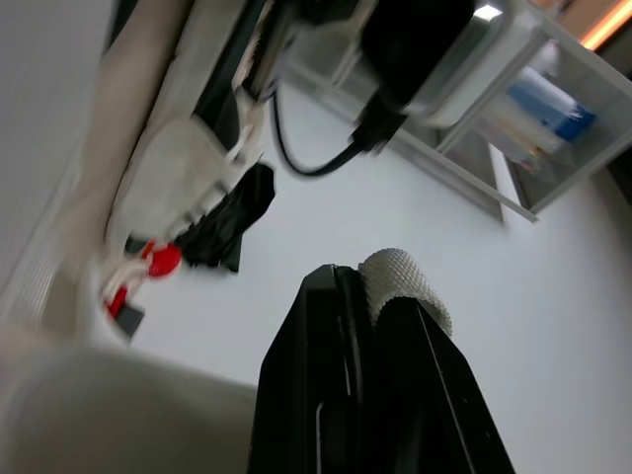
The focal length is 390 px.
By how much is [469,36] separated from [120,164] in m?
0.236

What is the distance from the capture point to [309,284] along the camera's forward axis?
0.077m

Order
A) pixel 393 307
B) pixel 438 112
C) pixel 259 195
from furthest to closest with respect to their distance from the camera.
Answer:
pixel 259 195
pixel 438 112
pixel 393 307

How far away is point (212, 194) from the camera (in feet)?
0.898

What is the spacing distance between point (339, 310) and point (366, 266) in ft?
0.055

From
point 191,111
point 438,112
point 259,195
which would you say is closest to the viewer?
point 438,112

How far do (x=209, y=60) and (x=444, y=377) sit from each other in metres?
0.219

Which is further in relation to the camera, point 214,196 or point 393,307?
point 214,196

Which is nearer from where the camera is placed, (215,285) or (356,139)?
(356,139)

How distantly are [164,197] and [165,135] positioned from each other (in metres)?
0.048

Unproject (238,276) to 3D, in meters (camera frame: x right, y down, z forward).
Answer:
(-0.177, 0.084, 0.878)

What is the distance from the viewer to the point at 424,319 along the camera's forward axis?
0.230 feet

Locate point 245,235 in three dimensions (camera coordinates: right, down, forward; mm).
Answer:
(-165, -10, 901)

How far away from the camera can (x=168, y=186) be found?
275mm

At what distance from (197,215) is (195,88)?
95mm

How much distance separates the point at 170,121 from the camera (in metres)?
0.248

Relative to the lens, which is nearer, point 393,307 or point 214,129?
point 393,307

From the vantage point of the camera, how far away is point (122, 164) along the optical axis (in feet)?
0.876

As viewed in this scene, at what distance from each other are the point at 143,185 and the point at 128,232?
0.056m

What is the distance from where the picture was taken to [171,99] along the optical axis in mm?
241

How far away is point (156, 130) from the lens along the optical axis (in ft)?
0.828

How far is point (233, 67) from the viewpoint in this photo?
0.232 m

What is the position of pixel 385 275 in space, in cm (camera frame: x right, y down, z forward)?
(1.4, 0.7, 8.0)
